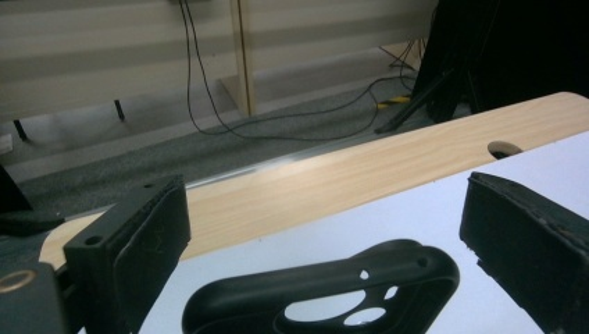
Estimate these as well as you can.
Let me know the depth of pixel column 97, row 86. 1122 mm
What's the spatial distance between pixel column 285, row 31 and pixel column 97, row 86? 786 mm
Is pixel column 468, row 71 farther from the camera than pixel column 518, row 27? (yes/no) yes
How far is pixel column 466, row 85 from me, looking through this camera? 1406 mm
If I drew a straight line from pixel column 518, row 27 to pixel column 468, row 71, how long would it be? 261 mm
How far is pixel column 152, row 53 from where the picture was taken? 1132 mm
